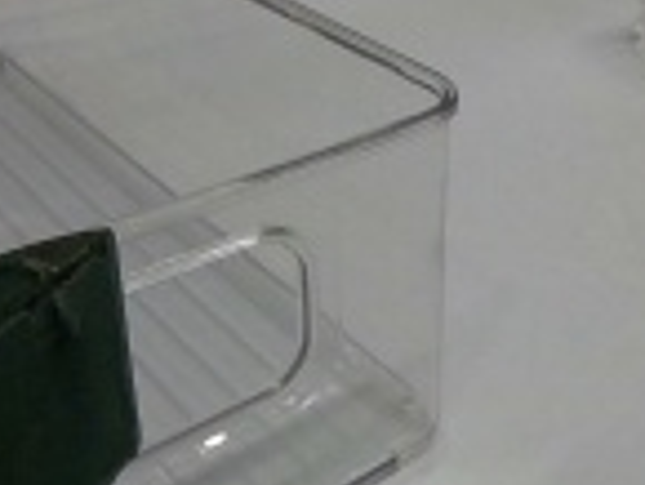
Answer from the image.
[request] distance camera point x=576, y=11
I need it in centimetres.
[reply] roughly 40.7cm
[request] Point x=6, y=233 — depth (centimetres)?
[reply] roughly 27.8cm
[request] Say the depth of point x=318, y=402. I need it in centimetres.
[reply] roughly 17.5cm
[request] For this image, determine the depth of point x=37, y=447. I need it in centimetres.
[reply] roughly 7.9cm
